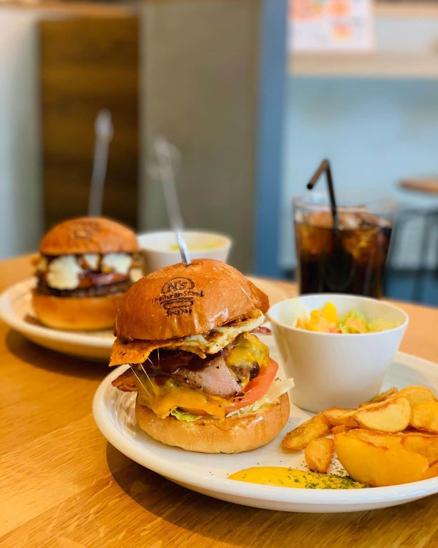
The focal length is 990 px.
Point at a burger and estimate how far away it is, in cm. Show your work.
Location: (200, 359)
Endpoints: (159, 270), (241, 450)
Apparent span = √((241 − 159)² + (450 − 270)²) = 198 px
Actual span ≈ 13.0 cm
Depth = focal length × actual span ÷ apparent span = 990 × 13.0 ÷ 198 = 65.0 cm
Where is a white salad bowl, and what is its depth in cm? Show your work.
Location: (335, 352)
Endpoints: (281, 355), (398, 344)
Apparent span = √((398 − 281)² + (355 − 344)²) = 118 px
Actual span ≈ 8.5 cm
Depth = focal length × actual span ÷ apparent span = 990 × 8.5 ÷ 118 = 71.3 cm
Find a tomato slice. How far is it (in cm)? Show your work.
Location: (248, 391)
Endpoints: (192, 413), (277, 370)
Apparent span = √((277 − 192)² + (413 − 370)²) = 95 px
Actual span ≈ 6.5 cm
Depth = focal length × actual span ÷ apparent span = 990 × 6.5 ÷ 95 = 67.7 cm
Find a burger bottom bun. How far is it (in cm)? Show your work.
Location: (217, 428)
Endpoints: (145, 430), (284, 425)
Apparent span = √((284 − 145)² + (430 − 425)²) = 139 px
Actual span ≈ 9.1 cm
Depth = focal length × actual span ÷ apparent span = 990 × 9.1 ÷ 139 = 64.8 cm
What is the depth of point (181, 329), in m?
0.63
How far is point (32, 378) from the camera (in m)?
0.81
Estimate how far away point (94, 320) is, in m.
0.92
